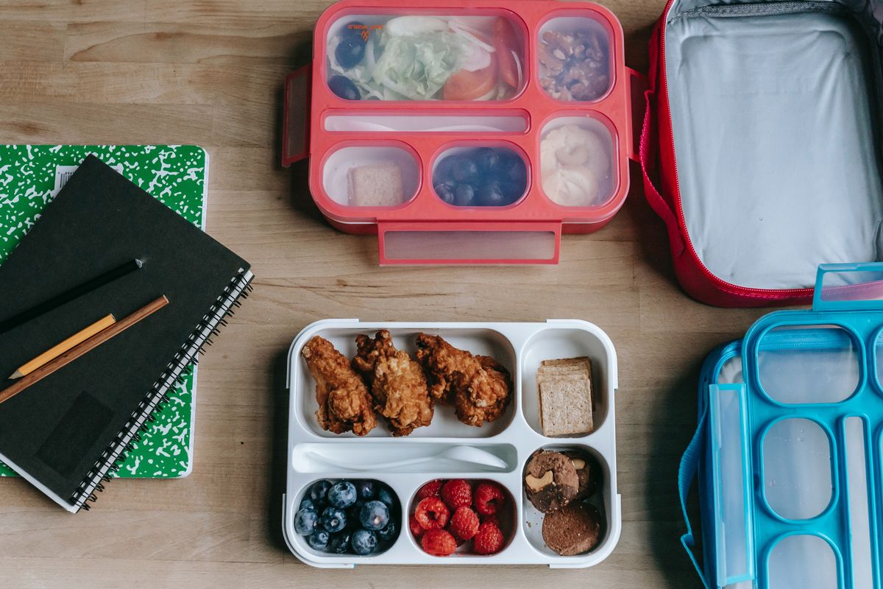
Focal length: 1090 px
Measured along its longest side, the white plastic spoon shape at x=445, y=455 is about 14.1 centimeters.
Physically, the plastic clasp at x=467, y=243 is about 13.5 centimeters in length.
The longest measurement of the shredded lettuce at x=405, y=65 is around 10.3 centimeters.
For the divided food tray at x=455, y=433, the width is 23.8 centimeters.
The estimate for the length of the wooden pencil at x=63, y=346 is 8.9 centimeters.
